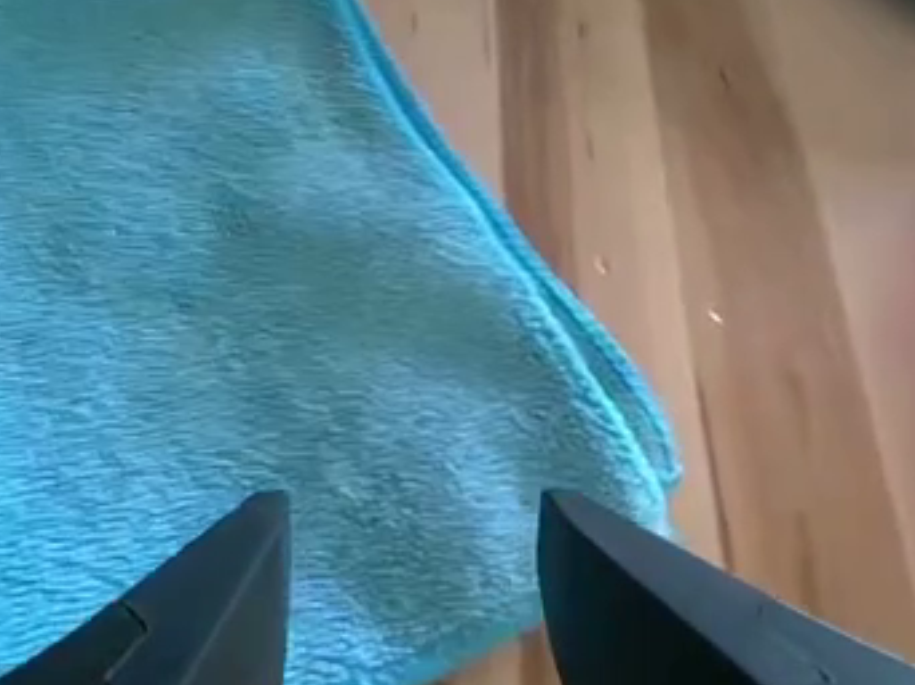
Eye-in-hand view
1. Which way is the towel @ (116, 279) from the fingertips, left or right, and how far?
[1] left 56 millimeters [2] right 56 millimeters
1
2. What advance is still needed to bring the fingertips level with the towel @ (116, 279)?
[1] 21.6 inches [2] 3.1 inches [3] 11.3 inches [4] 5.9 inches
2
